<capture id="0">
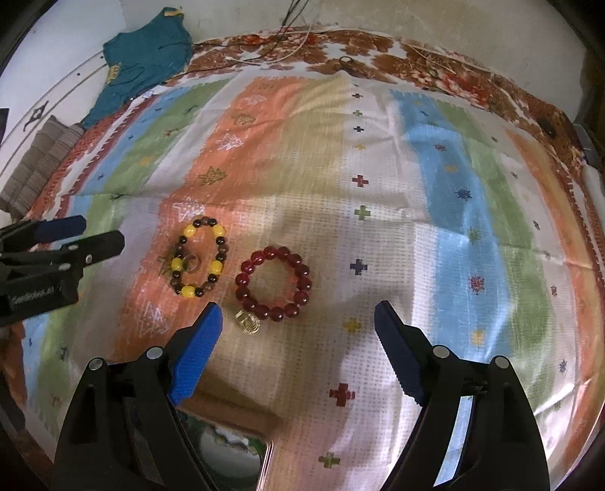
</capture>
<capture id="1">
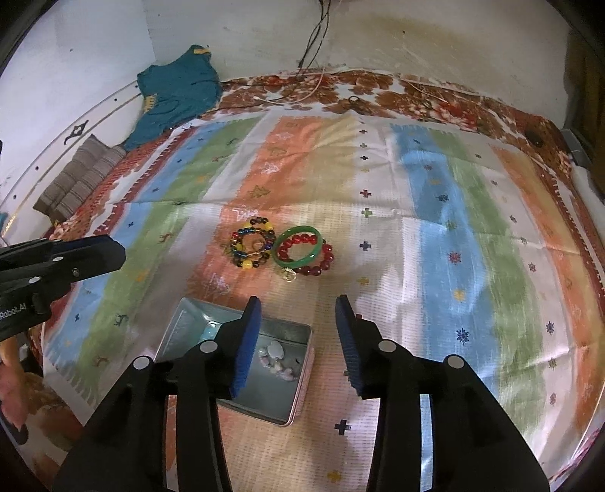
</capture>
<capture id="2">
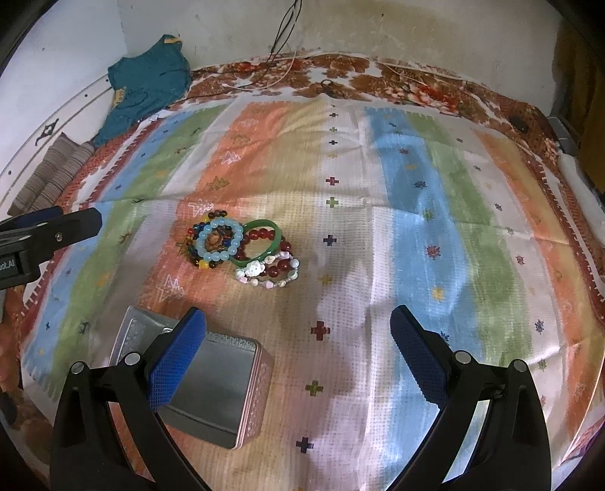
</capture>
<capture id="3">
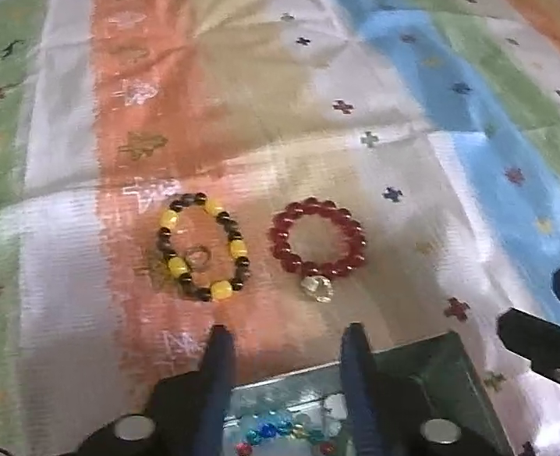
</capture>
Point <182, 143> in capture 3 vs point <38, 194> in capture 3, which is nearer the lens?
point <38, 194> in capture 3
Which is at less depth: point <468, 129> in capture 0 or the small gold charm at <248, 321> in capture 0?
the small gold charm at <248, 321> in capture 0
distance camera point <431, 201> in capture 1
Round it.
14 in
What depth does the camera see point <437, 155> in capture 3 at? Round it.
16 in
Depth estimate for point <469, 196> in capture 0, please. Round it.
10 in
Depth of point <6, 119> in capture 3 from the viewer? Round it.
15 in
